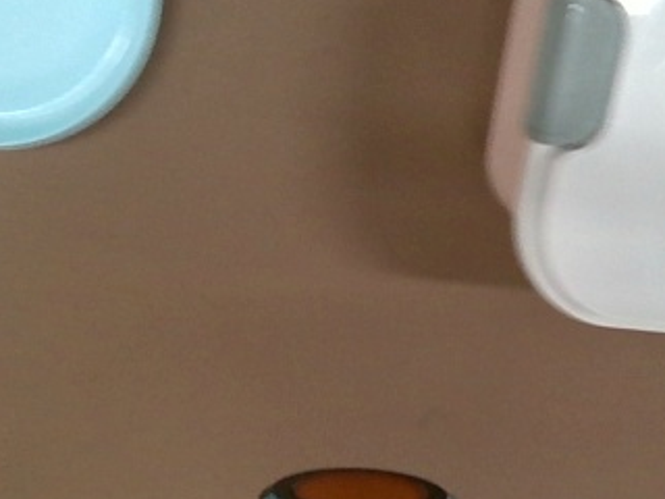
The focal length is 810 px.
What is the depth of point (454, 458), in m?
0.596
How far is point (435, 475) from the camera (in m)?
0.599
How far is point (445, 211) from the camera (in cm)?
52.4
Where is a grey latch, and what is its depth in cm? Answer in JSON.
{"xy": [584, 21], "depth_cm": 34.0}
